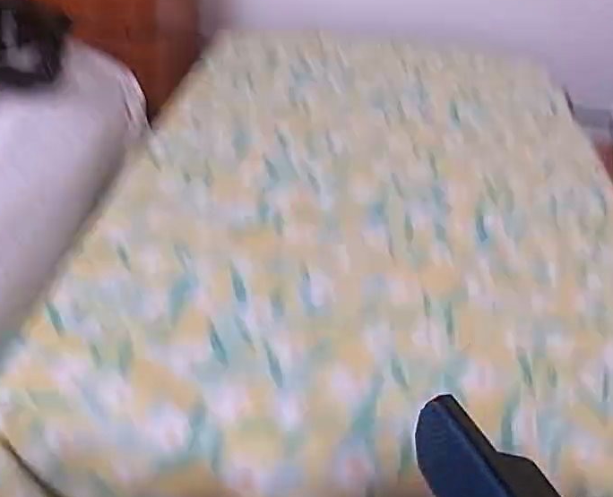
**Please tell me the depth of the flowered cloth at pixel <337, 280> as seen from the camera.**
I'd estimate 12.5 in.

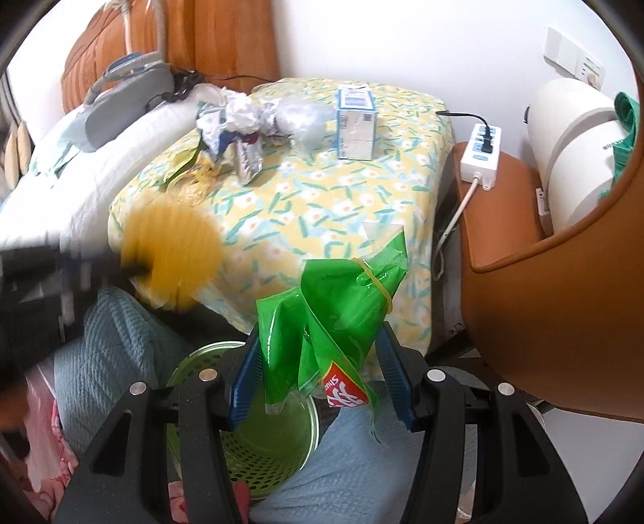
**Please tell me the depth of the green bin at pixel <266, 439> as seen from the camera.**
I'd estimate 18.9 in.

